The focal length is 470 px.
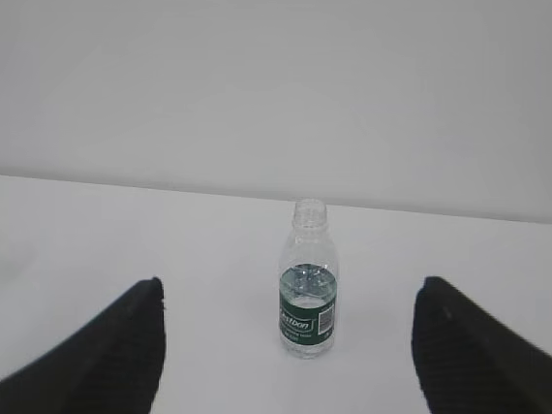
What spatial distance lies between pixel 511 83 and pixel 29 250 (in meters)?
0.669

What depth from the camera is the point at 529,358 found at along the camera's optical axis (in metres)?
0.083

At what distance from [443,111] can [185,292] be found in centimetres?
41.3

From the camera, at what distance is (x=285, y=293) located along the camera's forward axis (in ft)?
1.506

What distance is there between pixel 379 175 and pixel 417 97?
0.136 m

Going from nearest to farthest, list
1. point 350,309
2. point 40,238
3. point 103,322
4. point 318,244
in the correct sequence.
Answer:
point 103,322 → point 318,244 → point 350,309 → point 40,238

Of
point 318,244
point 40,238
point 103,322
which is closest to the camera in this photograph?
point 103,322

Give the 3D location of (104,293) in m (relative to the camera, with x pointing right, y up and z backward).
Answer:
(-0.207, -0.104, -0.585)

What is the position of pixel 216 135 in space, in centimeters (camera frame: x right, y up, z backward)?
(-9.1, 11.0, -72.6)

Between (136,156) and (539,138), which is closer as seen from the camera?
(539,138)

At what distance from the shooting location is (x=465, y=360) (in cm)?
9.2

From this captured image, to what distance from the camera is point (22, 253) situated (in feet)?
2.133

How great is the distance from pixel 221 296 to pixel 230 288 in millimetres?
16

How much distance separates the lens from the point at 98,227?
2.270 ft

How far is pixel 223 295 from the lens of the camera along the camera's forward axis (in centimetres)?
57.7

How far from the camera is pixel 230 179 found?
30.38 inches

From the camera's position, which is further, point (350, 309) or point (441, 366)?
point (350, 309)

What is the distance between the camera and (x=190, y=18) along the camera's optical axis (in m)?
0.622

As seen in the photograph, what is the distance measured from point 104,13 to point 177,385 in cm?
48.0

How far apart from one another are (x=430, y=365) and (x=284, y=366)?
15.99 inches

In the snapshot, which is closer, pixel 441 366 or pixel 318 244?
pixel 441 366

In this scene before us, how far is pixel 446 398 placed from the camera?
10.0 cm

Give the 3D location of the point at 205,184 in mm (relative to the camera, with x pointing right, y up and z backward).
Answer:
(-116, 37, -786)
